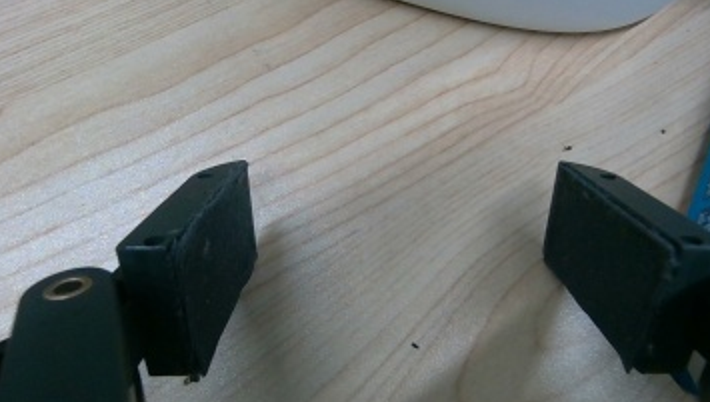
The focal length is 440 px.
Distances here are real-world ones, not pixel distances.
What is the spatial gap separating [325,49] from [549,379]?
10.7 cm

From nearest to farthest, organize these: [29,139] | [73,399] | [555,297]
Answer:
[73,399], [555,297], [29,139]

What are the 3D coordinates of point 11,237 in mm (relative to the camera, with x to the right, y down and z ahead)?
(-84, 9, 108)

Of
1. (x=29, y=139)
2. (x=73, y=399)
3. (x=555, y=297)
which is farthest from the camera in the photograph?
(x=29, y=139)

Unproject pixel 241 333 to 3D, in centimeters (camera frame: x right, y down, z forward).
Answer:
(-2.5, 2.9, 9.7)

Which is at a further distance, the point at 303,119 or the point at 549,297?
the point at 303,119

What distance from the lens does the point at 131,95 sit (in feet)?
0.414

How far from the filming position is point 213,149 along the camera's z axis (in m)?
0.118

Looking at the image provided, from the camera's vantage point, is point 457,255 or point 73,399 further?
point 457,255

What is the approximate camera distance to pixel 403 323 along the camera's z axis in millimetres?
97

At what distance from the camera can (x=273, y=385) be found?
9.3 centimetres

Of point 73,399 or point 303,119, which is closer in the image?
point 73,399

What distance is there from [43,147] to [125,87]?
2.7 centimetres

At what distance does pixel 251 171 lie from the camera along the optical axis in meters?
0.115

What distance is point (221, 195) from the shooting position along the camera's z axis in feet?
0.267

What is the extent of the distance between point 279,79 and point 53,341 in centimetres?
9.1

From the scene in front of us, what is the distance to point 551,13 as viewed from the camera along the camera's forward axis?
0.126 m

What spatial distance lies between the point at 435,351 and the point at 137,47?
0.401 feet

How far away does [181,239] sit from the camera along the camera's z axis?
67 millimetres

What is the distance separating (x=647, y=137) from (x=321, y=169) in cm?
9.1

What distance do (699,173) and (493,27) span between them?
7.2cm

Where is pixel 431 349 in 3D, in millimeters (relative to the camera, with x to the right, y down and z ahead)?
(17, 33, 95)

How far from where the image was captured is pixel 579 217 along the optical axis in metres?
0.078
